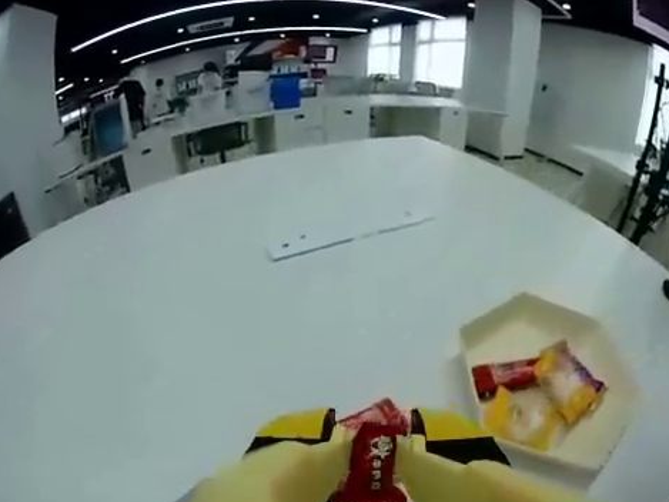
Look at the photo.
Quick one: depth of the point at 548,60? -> 307.8 cm
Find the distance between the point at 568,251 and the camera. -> 42.2 cm
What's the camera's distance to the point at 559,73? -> 299.2 cm
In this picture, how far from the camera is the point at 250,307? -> 35.3 cm
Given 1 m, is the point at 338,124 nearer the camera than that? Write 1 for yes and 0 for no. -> 0
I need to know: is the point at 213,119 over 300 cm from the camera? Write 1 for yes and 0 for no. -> 0
